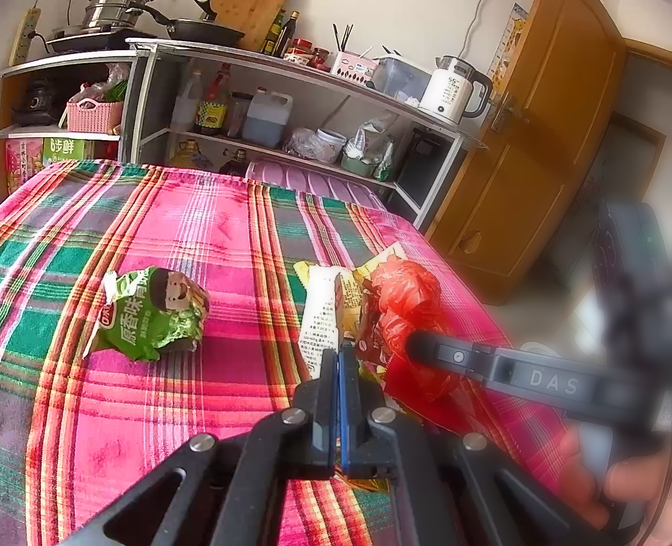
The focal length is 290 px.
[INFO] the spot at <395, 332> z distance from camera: 176 mm
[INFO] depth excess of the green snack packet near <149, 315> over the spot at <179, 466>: 91 mm
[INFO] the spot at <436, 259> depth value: 402 mm
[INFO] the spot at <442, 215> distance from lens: 1109 mm
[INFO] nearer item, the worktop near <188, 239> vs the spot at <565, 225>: The worktop near <188, 239>
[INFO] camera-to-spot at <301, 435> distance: 72 mm
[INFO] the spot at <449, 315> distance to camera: 291 mm
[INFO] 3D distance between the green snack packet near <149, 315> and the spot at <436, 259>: 362 mm
